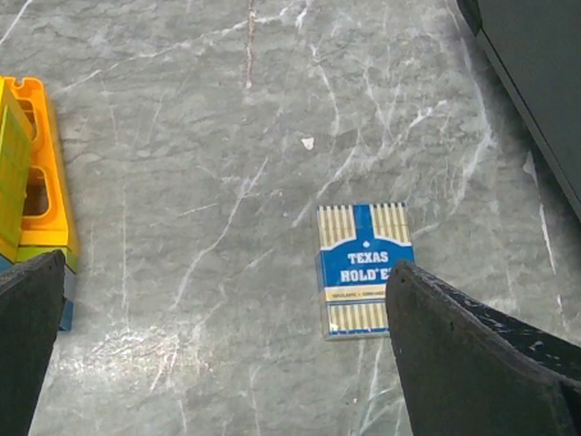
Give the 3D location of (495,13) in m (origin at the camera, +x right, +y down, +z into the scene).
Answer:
(0.139, -0.140, 0.384)

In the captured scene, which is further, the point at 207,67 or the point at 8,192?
the point at 207,67

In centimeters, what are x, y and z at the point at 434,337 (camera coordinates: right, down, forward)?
(2.9, 2.4, 11.5)

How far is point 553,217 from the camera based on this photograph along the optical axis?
439 mm

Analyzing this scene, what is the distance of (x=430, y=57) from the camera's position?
471 mm

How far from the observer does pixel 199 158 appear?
16.27 inches

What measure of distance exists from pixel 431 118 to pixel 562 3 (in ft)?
0.483

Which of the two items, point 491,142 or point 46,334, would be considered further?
point 491,142

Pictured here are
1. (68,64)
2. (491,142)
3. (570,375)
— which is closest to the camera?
(570,375)

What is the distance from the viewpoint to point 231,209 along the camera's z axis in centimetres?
40.4

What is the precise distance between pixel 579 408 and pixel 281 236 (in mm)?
339

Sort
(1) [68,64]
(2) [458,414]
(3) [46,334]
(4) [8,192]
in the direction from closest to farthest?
1. (2) [458,414]
2. (3) [46,334]
3. (4) [8,192]
4. (1) [68,64]

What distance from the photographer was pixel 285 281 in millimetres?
393

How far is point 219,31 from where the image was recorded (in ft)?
1.478

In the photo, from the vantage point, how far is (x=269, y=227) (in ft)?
1.325

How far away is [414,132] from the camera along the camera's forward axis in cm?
44.5

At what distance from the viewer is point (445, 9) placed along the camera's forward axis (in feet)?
1.606

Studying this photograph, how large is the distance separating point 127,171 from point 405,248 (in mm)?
208

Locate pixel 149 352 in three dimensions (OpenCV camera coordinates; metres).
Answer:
(-0.095, 0.089, 0.365)

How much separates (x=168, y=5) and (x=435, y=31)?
0.228m

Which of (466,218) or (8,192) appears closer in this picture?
(8,192)

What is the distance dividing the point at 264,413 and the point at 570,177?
0.828 ft

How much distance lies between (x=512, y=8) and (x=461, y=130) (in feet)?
0.363
